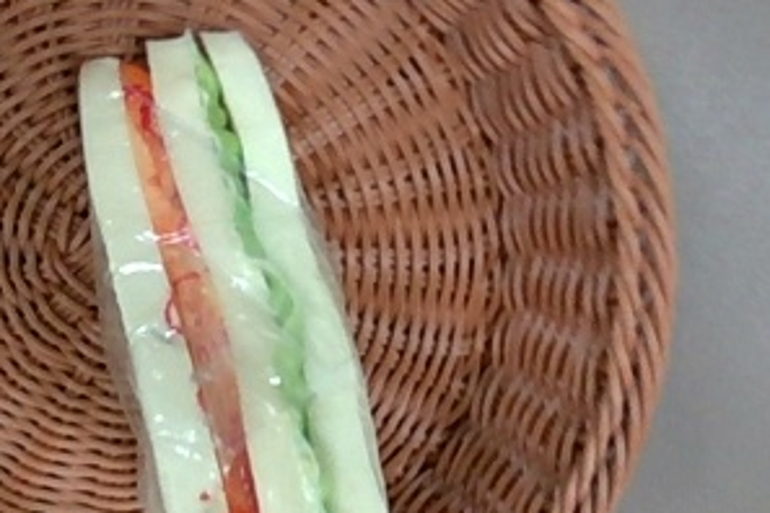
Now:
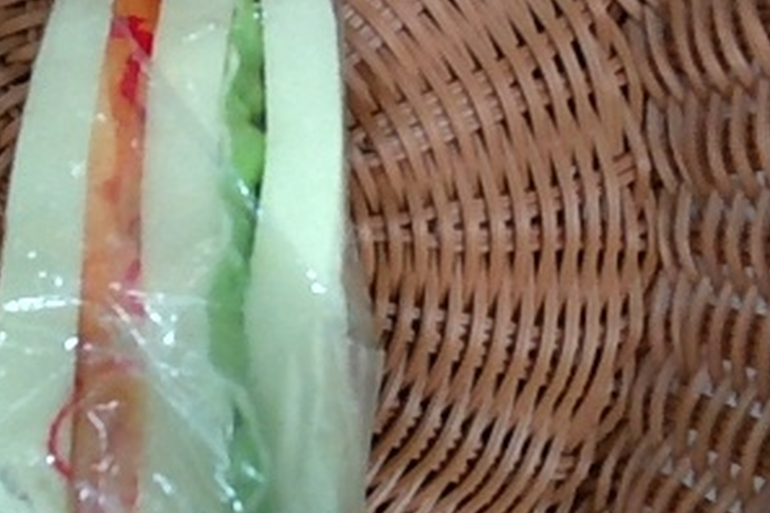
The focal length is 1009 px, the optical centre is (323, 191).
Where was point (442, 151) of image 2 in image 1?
[342, 139]
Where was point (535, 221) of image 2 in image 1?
[410, 179]
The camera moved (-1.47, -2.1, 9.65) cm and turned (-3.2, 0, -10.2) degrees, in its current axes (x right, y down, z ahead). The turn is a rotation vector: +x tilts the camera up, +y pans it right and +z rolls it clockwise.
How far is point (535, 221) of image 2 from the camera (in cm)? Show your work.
Same point in image 1: (410, 179)
Lens distortion: small
With the camera's turn undone = (410, 179) rotated by (3.2, 0, 10.2) degrees = (416, 138)
Disparity in x = 416 - 535 = -119 px
Pixels from centre = 416 - 323 = 93 px
Depth = (focal length × move right - pixels from centre × move ahead) / disparity = (1009 × (-1.47) - 93 × 9.65) / (-119) = (-1483.23 - 897.45) / (-119) = -2380.68 / (-119) = 20.0 cm
